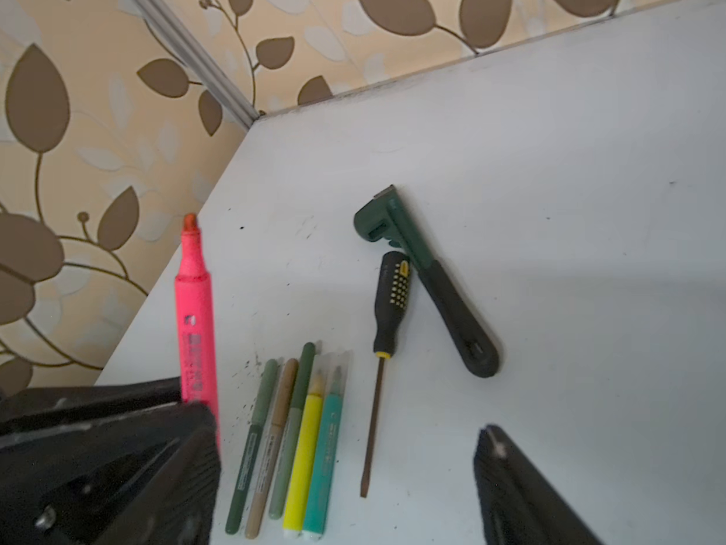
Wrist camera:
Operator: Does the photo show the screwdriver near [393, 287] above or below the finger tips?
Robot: above
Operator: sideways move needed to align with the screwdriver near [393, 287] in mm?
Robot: right by 45 millimetres
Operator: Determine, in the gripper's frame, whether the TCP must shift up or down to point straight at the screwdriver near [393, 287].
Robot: down
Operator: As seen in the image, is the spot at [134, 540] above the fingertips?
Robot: no
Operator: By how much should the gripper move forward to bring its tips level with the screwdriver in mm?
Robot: 231 millimetres
